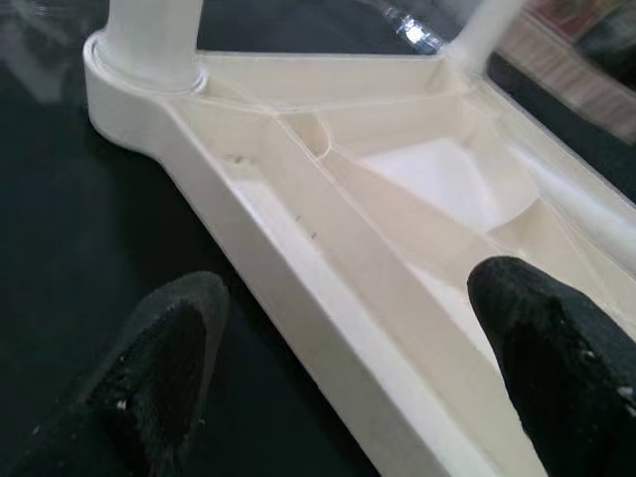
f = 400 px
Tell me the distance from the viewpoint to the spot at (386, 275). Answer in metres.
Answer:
0.173 m.
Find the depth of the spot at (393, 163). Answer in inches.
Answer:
10.8 in.
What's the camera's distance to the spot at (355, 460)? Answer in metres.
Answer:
0.143 m.
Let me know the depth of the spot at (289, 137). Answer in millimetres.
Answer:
191 mm.
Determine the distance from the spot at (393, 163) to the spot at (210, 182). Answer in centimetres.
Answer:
15.2 cm.
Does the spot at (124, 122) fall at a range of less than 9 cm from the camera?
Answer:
Nope.
